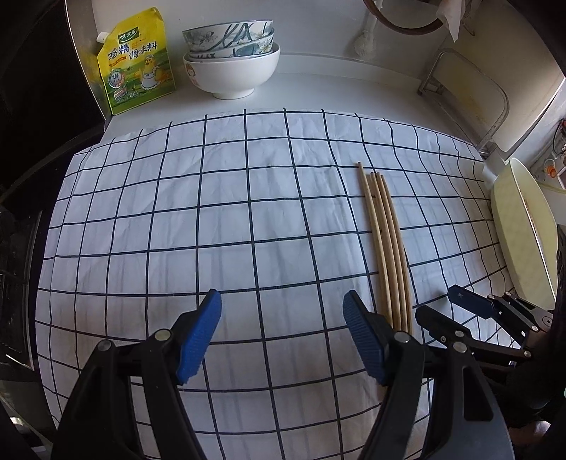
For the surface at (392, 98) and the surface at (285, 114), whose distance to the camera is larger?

surface at (392, 98)

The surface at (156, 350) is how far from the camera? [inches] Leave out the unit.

2.5

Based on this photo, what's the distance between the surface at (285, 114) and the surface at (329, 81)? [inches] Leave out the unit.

7.4

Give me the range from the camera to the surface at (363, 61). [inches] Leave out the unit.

12.0

